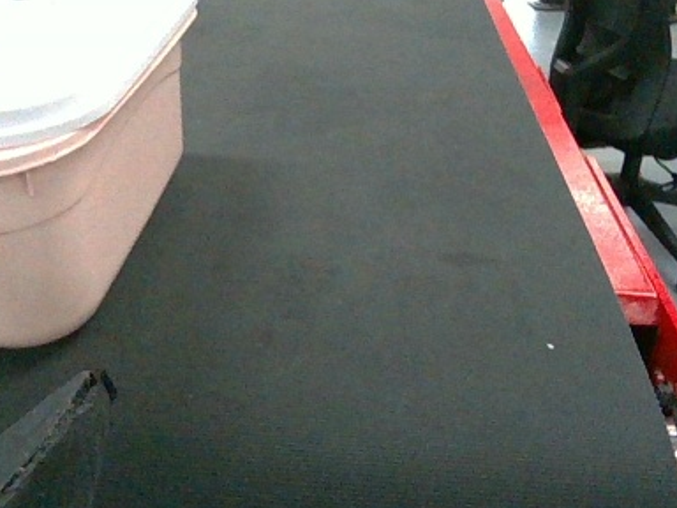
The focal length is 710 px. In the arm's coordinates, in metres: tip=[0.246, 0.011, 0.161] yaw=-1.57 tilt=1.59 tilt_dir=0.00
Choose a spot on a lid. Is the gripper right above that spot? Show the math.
Lid: pixel (36, 66)
Spot straight below the gripper: below the picture
Gap right in the picture ≈ -0.175 m
Gap up in the picture ≈ 0.305 m
Picture right, in the arm's axes = (cos(yaw), sin(yaw)) = (cos(-1.57), sin(-1.57)) = (0.001, -1.000)
Picture up, in the arm's axes = (-sin(yaw), cos(yaw)) = (1.000, 0.001)
Move = gap right · picture right + gap up · picture up = -0.175 · (0.001, -1.000) + 0.305 · (1.000, 0.001) = (0.305, 0.175) m
Goal = tip + move = (0.246, 0.011) + (0.305, 0.175) = (0.551, 0.186) m
Length of the move = √(0.305² + 0.175²) = 0.352 m
Lined up (within 0.02 m)? 0.352 ≥ 0.02, so no
